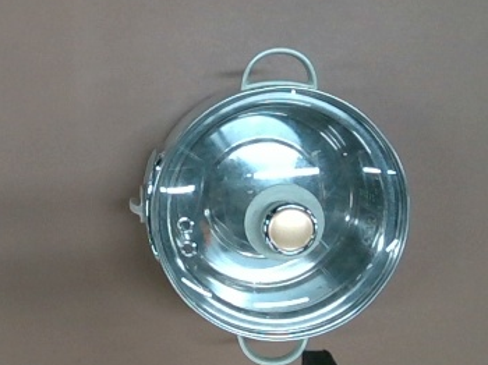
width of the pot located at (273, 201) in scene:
9.5in
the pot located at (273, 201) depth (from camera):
18.5in
